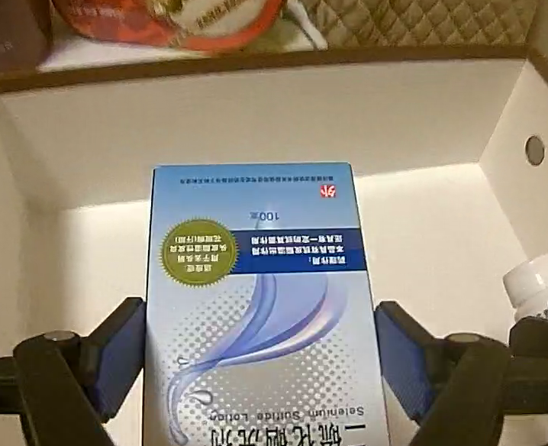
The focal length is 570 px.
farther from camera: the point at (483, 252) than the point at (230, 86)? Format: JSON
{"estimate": true}
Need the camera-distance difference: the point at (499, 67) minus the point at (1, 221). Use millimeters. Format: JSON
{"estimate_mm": 62}
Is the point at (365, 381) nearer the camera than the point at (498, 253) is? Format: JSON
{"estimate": true}
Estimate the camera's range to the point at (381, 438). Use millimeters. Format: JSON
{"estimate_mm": 125}
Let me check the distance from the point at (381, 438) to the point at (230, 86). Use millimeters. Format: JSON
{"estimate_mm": 228}
